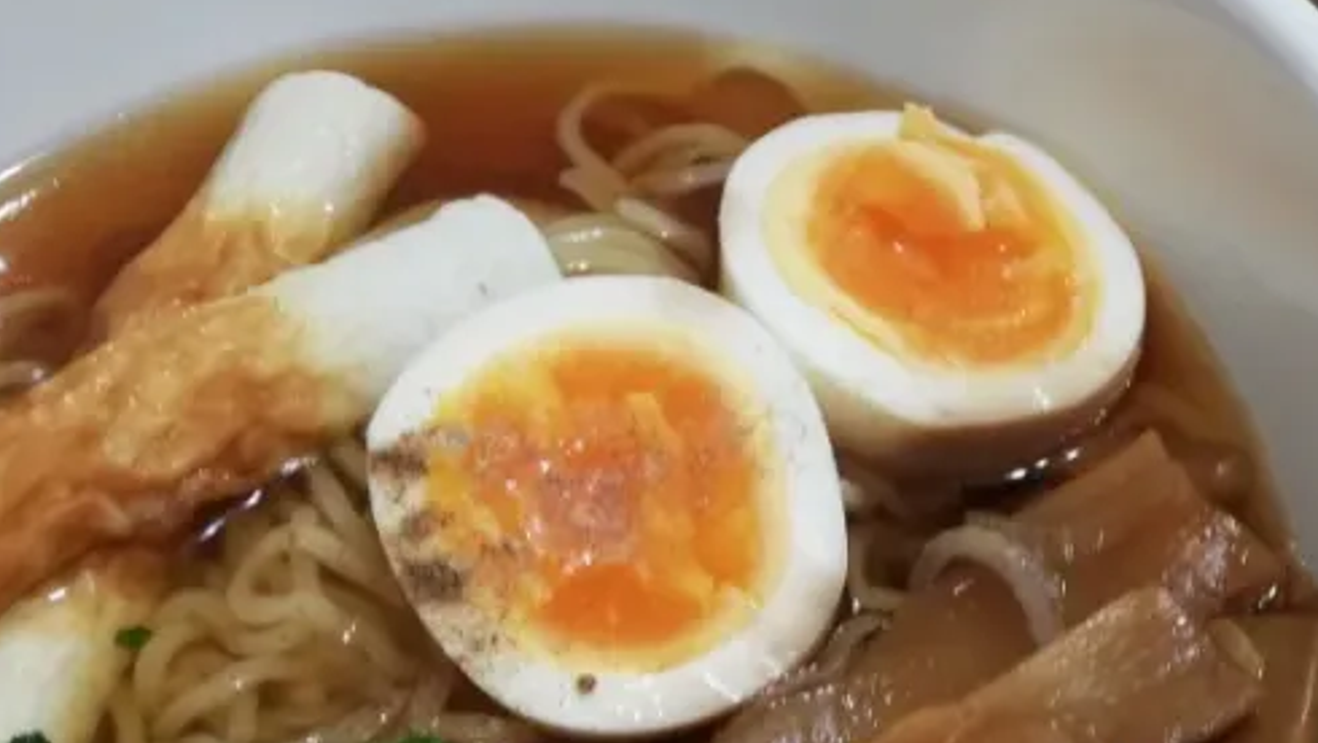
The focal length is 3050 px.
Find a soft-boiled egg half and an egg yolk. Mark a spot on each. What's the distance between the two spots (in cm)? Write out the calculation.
Soft-boiled egg half: pixel (611, 504), depth ≈ 29.6 cm
Egg yolk: pixel (603, 499), depth ≈ 29.6 cm
Difference in the image plane ≈ 0.1 cm
Depth difference = 29.6 - 29.6 = 0.0 cm
Total distance = √(difference in the image plane² + depth difference²) = √(0.1² + 0.0²) = 0.1 cm
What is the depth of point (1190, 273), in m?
0.315
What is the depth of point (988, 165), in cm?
31.4
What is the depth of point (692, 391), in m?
0.302
